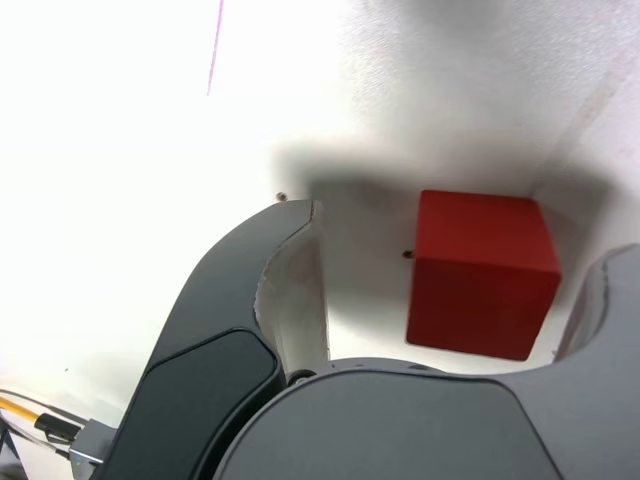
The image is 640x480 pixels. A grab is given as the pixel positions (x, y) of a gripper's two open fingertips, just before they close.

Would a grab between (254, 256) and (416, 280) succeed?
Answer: No

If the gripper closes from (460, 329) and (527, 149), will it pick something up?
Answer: Yes

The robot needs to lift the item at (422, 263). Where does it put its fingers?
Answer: [[351, 250], [621, 244]]

